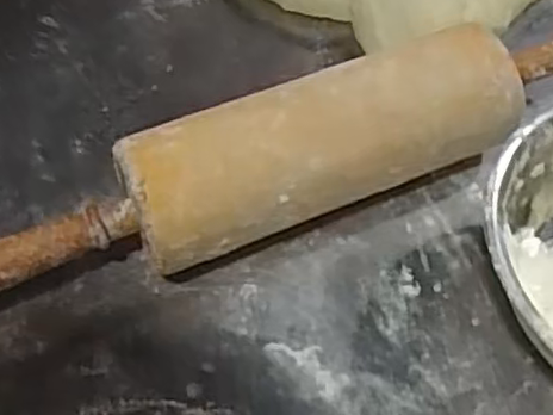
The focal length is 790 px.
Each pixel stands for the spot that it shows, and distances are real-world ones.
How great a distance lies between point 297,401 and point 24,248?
17.0 cm

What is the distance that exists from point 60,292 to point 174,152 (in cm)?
11.7

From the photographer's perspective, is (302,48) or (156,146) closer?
(156,146)

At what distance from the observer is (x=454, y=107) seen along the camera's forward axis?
45.8cm

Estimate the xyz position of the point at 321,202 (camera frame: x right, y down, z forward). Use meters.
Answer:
(0.026, -0.004, 0.459)

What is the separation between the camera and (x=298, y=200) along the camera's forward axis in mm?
447

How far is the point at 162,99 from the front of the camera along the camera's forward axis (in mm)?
550

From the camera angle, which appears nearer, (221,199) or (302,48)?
(221,199)

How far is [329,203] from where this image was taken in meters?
0.47

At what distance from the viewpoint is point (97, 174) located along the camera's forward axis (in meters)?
0.51

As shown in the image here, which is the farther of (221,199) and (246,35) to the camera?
(246,35)

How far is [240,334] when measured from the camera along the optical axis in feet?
1.53

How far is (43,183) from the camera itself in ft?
1.66

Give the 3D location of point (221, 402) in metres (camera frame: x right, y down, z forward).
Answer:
(-0.031, 0.104, 0.443)

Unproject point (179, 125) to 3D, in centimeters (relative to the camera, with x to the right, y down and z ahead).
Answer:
(-5.5, -4.6, 43.7)

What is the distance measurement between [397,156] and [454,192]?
76 millimetres

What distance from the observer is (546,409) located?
44.4cm

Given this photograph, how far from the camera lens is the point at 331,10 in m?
0.58

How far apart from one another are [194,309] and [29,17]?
0.840ft

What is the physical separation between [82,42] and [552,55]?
0.33m

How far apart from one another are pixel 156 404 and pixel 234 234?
0.10 meters
